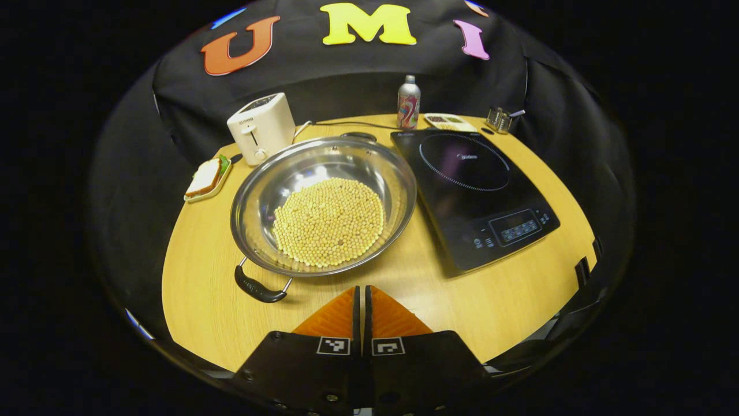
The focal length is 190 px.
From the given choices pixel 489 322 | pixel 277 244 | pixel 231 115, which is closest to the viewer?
pixel 489 322

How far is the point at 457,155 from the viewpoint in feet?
0.984

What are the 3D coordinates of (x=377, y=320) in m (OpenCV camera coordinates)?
(0.005, 0.075, 0.094)

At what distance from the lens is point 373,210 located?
283 mm

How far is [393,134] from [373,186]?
160 mm

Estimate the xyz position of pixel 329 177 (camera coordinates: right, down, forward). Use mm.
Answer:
(-72, -70, 329)

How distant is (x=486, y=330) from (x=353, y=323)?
0.200 m

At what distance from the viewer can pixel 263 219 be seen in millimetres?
261

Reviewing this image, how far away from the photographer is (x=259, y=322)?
17.4cm

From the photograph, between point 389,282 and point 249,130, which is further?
point 249,130

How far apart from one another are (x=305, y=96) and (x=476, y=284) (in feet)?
2.285

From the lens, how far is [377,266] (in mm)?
228

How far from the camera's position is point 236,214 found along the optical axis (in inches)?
8.47

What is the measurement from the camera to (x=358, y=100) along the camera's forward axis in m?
0.534

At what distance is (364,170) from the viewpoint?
31.0cm

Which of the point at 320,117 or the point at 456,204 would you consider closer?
the point at 456,204

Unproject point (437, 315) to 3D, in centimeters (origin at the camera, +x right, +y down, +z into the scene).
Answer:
(8.3, 14.4, 17.8)

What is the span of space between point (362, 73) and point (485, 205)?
1.891ft

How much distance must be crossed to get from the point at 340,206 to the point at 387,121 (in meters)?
0.410

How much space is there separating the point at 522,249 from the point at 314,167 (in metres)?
0.368

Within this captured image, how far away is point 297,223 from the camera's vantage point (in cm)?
27.4

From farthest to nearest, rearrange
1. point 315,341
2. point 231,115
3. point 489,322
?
point 231,115, point 489,322, point 315,341

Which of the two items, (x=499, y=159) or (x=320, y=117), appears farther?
(x=320, y=117)
